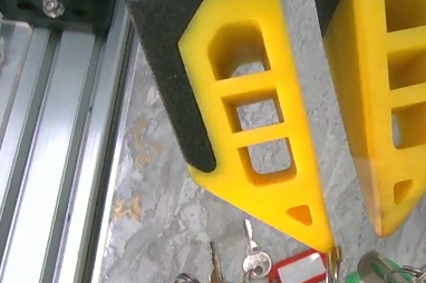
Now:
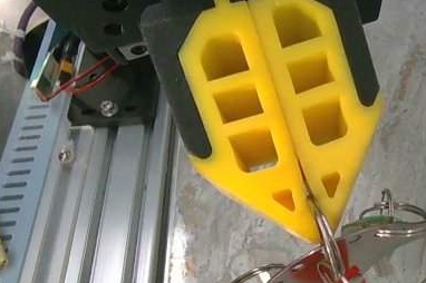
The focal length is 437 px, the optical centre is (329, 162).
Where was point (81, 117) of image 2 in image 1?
[17, 11]
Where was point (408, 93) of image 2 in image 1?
hidden
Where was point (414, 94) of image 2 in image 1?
hidden
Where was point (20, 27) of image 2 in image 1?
out of view
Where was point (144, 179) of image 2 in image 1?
[90, 101]
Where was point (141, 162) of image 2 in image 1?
[87, 79]
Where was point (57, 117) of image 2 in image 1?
out of view
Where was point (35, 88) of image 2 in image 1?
out of view
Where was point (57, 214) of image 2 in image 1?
out of view
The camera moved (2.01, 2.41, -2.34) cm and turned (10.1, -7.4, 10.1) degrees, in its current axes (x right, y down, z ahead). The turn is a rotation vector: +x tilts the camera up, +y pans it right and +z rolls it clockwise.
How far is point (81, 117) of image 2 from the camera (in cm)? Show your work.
Match in image 1: (17, 11)
Lens distortion: too large to triangulate
Estimated depth ≈ 35.7 cm
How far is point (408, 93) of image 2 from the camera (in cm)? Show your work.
Match in image 1: hidden, so can't triangulate
Estimated depth ≈ 38.2 cm
